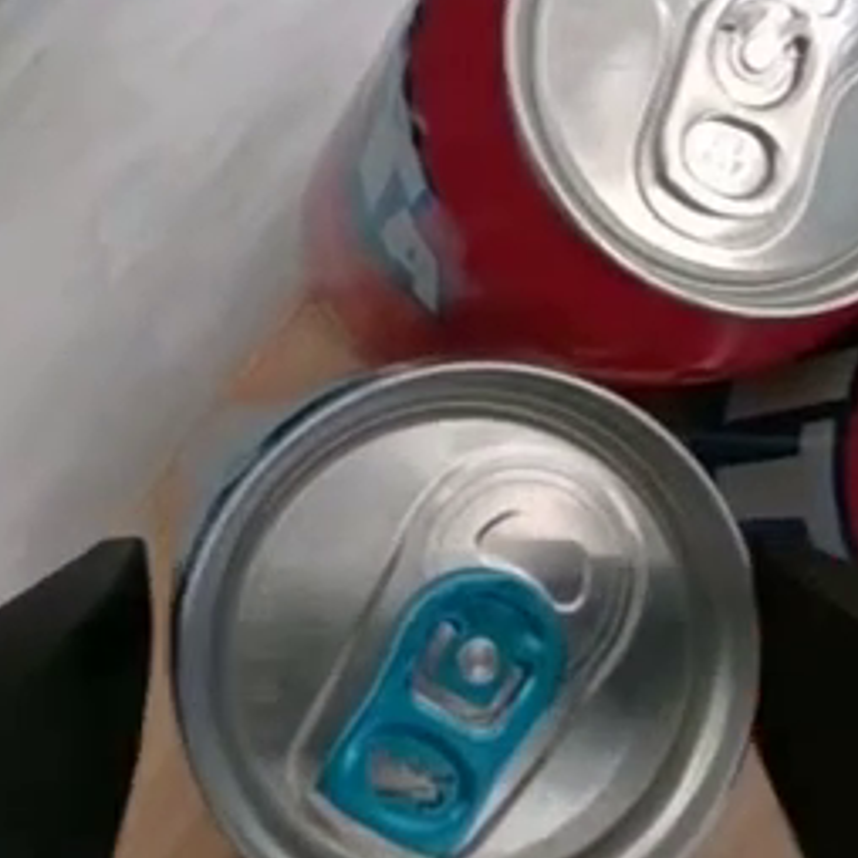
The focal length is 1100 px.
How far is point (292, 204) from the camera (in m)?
0.272
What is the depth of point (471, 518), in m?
0.098
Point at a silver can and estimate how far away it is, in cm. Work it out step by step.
Position in the image: (471, 640)
Endpoints: (177, 665), (754, 665)
Apparent size = 754 - 177 = 577 px
Real size ≈ 5.2 cm
Distance from the camera = focal length * real size / apparent size = 1100 * 5.2 / 577 = 9.9 cm
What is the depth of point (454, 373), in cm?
9.8
